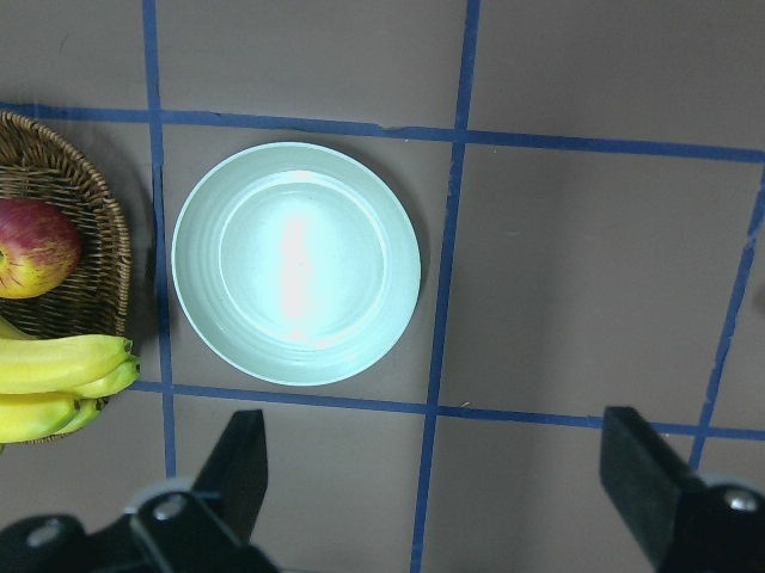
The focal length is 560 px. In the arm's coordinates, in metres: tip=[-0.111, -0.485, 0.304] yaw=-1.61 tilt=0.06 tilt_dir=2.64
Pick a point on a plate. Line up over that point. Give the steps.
Plate: at (295, 256)
Spot straight below the gripper: (424, 235)
Offset right in the image: about -0.104 m
Offset up in the image: about -0.015 m
Image right, in the arm's axes = (cos(yaw), sin(yaw)) = (cos(-1.61), sin(-1.61)) = (-0.039, -0.999)
Image up, in the arm's axes = (-sin(yaw), cos(yaw)) = (0.999, -0.039)
Move = offset right * image right + offset up * image up = -0.104 * (-0.039, -0.999) + (-0.015) * (0.999, -0.039) = (-0.011, 0.104) m
Target = tip + move = (-0.111, -0.485) + (-0.011, 0.104) = (-0.122, -0.381) m
Length of the move = sqrt((-0.011)^2 + 0.104^2) = 0.105 m
Lined up before moving (within 0.02 m)? 0.105 >= 0.02, so no
